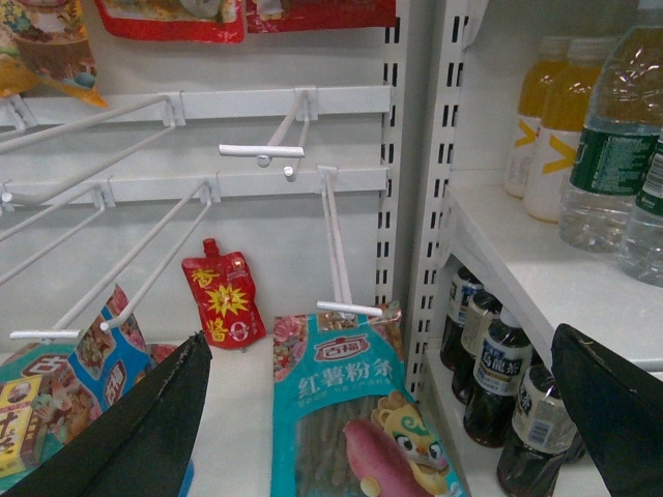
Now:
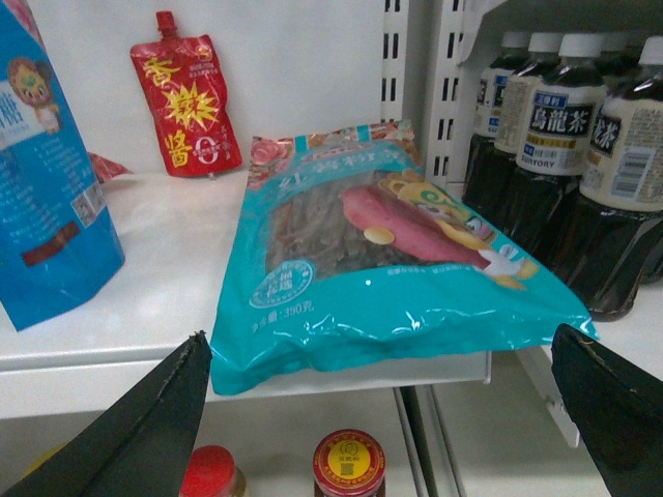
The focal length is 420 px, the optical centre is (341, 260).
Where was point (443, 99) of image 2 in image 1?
[425, 283]
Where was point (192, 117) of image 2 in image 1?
[228, 308]
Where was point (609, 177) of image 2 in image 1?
[527, 429]
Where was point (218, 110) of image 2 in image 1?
[248, 301]
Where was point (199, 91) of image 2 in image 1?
[233, 288]
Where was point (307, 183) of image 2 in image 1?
[320, 397]
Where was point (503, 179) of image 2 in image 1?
[467, 369]
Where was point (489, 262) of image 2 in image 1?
out of view
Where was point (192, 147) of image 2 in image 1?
[228, 330]
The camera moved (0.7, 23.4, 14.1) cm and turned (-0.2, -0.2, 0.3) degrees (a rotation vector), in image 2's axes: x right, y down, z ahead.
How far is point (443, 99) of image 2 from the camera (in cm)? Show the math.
Match in image 1: (425, 283)
Lens distortion: small
Without the rotation = (425, 283) rotated by (0.2, 0.2, -0.3) degrees = (427, 281)
Disparity in y = 281 − 99 = 182 px
Pixels from centre = 281 − 260 = 21 px
Depth = (focal length × move down − pixels from centre × move ahead) / disparity = (420 × 23.4 − 21 × 14.1) / 182 = (9828 − 296.1) / 182 = 9531.9 / 182 = 52.4 cm
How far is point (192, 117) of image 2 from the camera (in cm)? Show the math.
Match in image 1: (228, 308)
Lens distortion: small
Without the rotation = (228, 308) rotated by (0.2, 0.2, -0.3) degrees = (230, 307)
Disparity in y = 307 − 117 = 190 px
Pixels from centre = 307 − 260 = 47 px
Depth = (focal length × move down − pixels from centre × move ahead) / disparity = (420 × 23.4 − 47 × 14.1) / 190 = (9828 − 662.7) / 190 = 9165.3 / 190 = 48.2 cm
